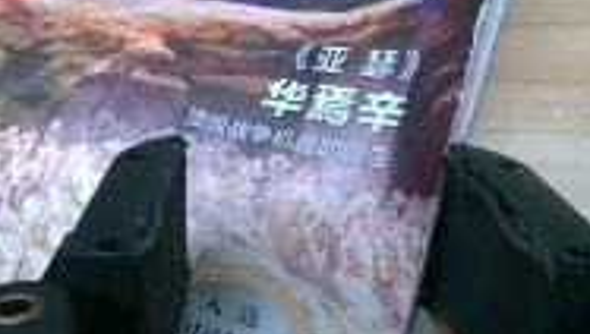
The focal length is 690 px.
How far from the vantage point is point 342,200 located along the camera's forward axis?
0.096 m

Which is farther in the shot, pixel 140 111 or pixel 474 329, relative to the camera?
pixel 140 111

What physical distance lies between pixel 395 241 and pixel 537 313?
0.079 ft

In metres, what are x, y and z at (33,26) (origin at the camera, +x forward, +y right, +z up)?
(0.129, -0.050, 0.027)

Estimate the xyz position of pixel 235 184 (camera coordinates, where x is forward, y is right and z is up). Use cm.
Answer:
(10.0, -0.9, -0.3)

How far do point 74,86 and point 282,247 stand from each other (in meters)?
0.049

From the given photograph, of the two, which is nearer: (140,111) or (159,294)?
(159,294)

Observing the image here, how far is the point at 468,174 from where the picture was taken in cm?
9.0

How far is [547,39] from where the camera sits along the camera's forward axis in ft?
0.438

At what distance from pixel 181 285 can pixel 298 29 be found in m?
0.047

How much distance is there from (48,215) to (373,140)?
0.164 ft

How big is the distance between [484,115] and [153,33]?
0.061 m

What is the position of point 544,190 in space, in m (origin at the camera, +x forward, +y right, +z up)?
(0.084, 0.030, -0.003)

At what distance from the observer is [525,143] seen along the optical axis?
0.402ft

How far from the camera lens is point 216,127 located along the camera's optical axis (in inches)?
4.13

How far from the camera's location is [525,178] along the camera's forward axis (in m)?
0.088

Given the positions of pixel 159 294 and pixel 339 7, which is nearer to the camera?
pixel 159 294

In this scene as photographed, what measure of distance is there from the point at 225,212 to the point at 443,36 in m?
0.042

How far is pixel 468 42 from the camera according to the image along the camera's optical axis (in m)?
0.104

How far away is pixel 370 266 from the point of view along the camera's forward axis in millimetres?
92

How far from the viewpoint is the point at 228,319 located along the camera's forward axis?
91 millimetres
